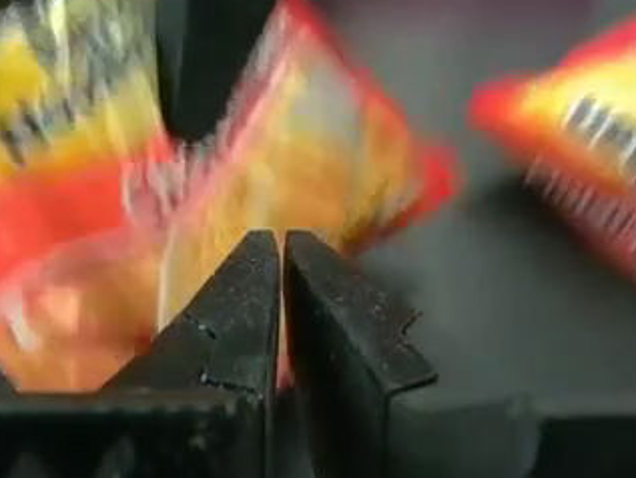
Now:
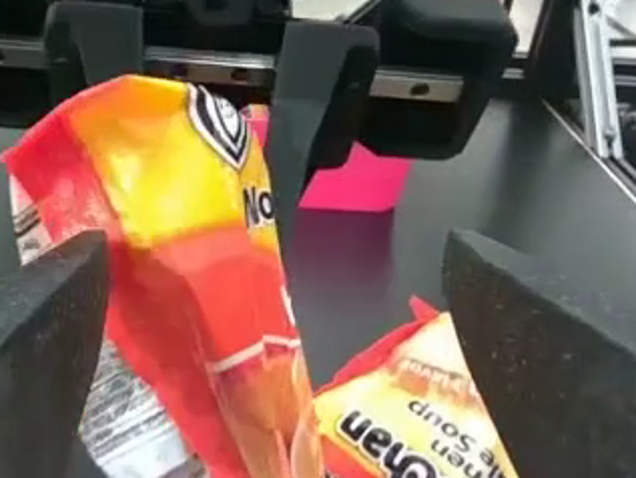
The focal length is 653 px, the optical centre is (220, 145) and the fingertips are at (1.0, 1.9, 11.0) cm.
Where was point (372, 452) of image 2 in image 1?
[615, 143]
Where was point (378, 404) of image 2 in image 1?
[627, 94]
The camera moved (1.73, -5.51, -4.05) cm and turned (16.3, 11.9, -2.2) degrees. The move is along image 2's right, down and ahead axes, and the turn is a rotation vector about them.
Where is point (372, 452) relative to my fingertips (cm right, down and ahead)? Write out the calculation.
Same point in image 1: (615, 143)
Lens distortion: small
Corrected for the turn = (615, 143) rotated by (-16.3, -11.9, 2.2) degrees = (456, 337)
Shift in y = 337 - 452 = -115 px
Pixels from centre = 337 - 145 = 192 px
Depth = (focal length × move down - pixels from centre × move ahead) / shift = (653 × (-5.51) - 192 × (-4.05)) / (-115) = (-3598.03 - (-777.6)) / (-115) = -2820.43 / (-115) = 24.5 cm
Right of the camera = (x - centre x) × depth / focal length = (372 - 220) × 24.5 / 653 = 5.7 cm
Down from the camera = (y - centre y) × depth / focal length = (452 - 145) × 24.5 / 653 = 11.5 cm
Offset = (right, down, depth) - fingertips = (5.7, 11.5, 24.5) - (1.0, 1.9, 11.0) = (4.7, 9.6, 13.5) cm
Would closing now pinch that exact spot? no
